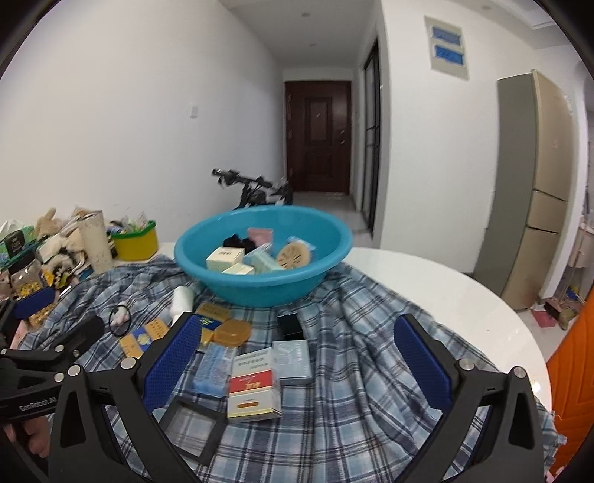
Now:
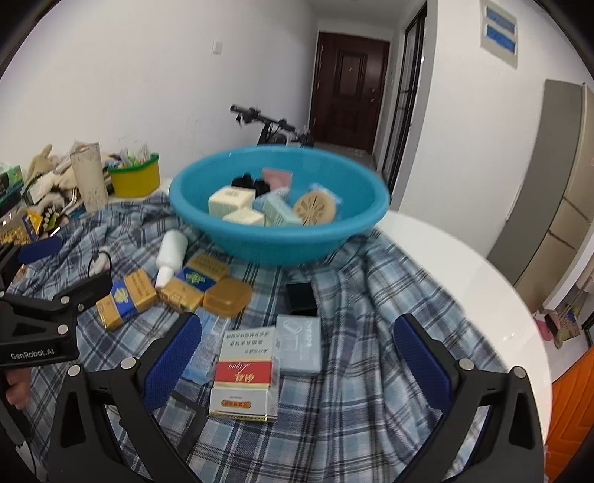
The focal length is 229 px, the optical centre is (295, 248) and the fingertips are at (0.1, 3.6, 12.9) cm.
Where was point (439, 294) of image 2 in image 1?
[409, 307]
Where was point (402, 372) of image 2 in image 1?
[377, 370]
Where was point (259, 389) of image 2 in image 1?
[264, 391]
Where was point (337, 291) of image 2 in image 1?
[318, 318]
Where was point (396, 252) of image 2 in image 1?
[367, 281]
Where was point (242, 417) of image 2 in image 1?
[253, 416]
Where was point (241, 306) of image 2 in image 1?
[244, 338]
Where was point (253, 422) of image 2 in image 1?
[263, 422]
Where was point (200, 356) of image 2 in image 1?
[217, 376]
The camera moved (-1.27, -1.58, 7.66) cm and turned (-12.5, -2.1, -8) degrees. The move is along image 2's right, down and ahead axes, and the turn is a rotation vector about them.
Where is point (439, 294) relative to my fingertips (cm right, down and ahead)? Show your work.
Match in image 1: (409, 307)
Lens distortion: too large to triangulate
Estimated depth ≈ 27.5 cm
Right of the camera ≈ 20.5 cm
Down from the camera ≈ 6.6 cm
From the fingertips = (right, down, depth) - fingertips = (20.5, 6.6, 27.5) - (0.1, 3.6, 12.9) = (20.4, 3.0, 14.6) cm
Would closing now pinch that exact spot? no
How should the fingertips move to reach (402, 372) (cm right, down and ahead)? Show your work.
Match in image 1: (377, 370)
Lens distortion: large, but it has little effect on this depth
Without the rotation = (377, 370) rotated by (12.5, 2.1, 8) degrees = (366, 322)
Parallax in y = 322 - 372 = -50 px
Pixels from centre = 322 - 248 = 74 px
Depth = (focal length × move down - pixels from centre × move ahead) / parallax = (229 × (-1.58) - 74 × 7.66) / (-50) = (-361.82 - 566.84) / (-50) = -928.66 / (-50) = 18.6 cm
Right of the camera ≈ 10.6 cm
Down from the camera ≈ 12.4 cm
From the fingertips = (right, down, depth) - fingertips = (10.6, 12.4, 18.6) - (0.1, 3.6, 12.9) = (10.5, 8.8, 5.7) cm
Would closing now pinch that exact spot? no
